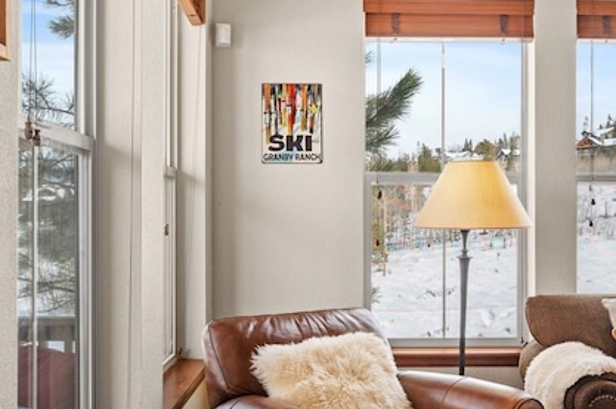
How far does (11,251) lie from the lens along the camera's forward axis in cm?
116

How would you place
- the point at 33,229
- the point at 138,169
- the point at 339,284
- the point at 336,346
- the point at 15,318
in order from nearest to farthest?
1. the point at 15,318
2. the point at 33,229
3. the point at 138,169
4. the point at 336,346
5. the point at 339,284

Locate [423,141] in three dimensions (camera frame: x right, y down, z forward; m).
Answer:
(0.63, -0.35, 3.88)

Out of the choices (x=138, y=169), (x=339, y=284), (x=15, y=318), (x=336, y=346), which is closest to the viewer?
(x=15, y=318)

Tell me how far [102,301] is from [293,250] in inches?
66.4

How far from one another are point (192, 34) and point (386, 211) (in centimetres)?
136

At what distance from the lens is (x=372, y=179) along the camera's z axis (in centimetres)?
387

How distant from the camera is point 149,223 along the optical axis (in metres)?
2.26

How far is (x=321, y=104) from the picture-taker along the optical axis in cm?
376

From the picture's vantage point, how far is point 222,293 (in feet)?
12.3

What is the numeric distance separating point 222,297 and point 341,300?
2.05ft

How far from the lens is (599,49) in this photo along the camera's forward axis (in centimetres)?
386

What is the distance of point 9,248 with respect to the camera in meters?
1.16

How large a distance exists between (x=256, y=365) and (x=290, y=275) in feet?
3.85

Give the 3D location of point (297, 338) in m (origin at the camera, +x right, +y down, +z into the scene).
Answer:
(-0.04, 0.52, 2.76)

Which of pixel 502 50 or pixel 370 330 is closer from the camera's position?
pixel 370 330

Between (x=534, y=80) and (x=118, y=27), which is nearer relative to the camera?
(x=118, y=27)

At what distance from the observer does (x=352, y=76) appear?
376cm

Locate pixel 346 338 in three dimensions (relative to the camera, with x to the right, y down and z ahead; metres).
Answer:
(0.15, 0.52, 2.72)

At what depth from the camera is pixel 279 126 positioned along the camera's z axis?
3.76 meters

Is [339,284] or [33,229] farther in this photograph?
[339,284]

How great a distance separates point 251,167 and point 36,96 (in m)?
2.04

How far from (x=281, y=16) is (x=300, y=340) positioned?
183 centimetres
